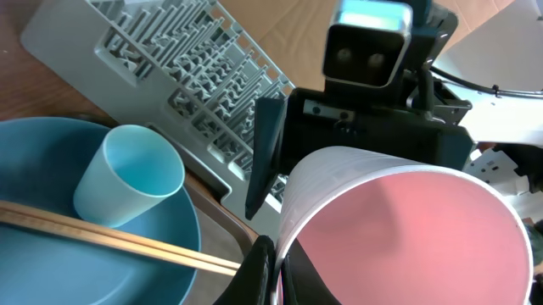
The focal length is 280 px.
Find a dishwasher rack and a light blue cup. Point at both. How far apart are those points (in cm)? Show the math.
Dishwasher rack: at (163, 47), depth ≈ 43.9 cm
Light blue cup: at (134, 173), depth ≈ 28.1 cm
Offset in the image plane ≈ 19.2 cm
Depth offset = 43.9 − 28.1 = 15.8 cm
Total distance = √(offset in the image plane² + depth offset²) = √(19.2² + 15.8²) = 24.9 cm
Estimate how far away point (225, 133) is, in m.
0.369
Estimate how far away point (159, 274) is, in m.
0.271
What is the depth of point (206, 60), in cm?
58.3
